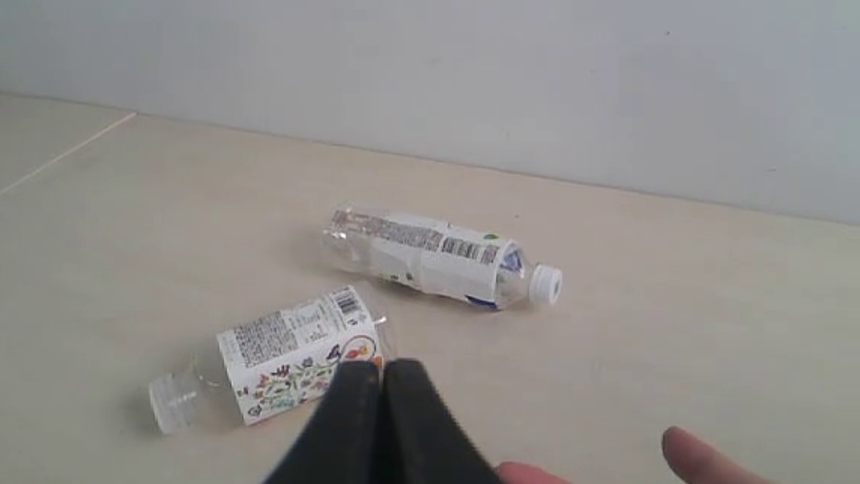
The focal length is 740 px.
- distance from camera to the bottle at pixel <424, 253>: 61.7 centimetres.
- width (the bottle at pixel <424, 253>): 5.9 centimetres.
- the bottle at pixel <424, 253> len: 21.8 centimetres.
